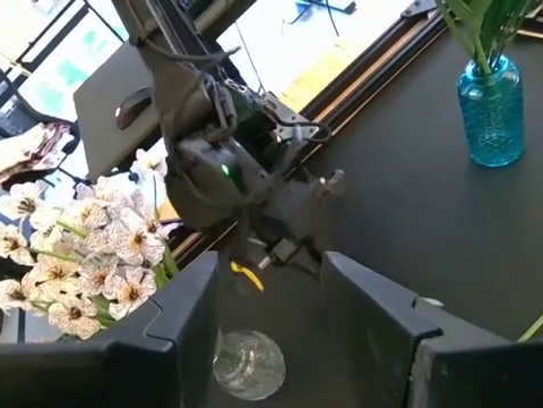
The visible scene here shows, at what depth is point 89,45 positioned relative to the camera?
258.1 centimetres

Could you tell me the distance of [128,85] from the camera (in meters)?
1.01

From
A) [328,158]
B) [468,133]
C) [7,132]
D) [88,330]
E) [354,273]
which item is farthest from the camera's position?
[7,132]

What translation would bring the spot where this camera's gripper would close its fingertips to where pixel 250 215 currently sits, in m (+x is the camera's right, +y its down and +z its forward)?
(-0.025, -0.006, 0.275)

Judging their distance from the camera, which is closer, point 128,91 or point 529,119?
point 529,119

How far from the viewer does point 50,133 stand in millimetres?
2042

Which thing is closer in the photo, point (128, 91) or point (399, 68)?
point (399, 68)

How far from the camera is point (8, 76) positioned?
228.4 cm

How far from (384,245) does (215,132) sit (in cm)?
25.3

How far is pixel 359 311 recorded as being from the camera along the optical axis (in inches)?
3.28

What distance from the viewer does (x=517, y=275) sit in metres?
0.38

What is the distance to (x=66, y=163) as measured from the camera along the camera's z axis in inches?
88.77

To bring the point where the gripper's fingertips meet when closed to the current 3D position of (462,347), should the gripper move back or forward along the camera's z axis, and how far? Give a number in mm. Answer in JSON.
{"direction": "back", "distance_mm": 50}

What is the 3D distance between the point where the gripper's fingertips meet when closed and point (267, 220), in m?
0.26

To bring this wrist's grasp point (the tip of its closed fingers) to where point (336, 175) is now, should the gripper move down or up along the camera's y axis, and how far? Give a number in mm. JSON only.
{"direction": "up", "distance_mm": 52}

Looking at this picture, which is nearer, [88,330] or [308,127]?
[88,330]

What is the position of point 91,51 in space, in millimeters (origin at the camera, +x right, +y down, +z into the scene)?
(-1329, -1122, 2597)

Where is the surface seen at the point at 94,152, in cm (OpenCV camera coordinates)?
(-45.5, -13.3, 91.0)

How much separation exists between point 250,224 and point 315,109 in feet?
1.06

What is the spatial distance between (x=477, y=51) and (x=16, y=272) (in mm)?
590

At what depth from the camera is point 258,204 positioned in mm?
380

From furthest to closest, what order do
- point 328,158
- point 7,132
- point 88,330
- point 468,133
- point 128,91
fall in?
1. point 7,132
2. point 128,91
3. point 328,158
4. point 468,133
5. point 88,330

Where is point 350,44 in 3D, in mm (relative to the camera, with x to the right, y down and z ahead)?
(144, -294, 689)

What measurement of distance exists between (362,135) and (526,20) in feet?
0.84

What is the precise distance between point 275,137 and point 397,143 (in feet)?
0.59

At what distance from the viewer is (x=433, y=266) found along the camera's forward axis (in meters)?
0.43

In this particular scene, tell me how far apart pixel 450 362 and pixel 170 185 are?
0.996ft
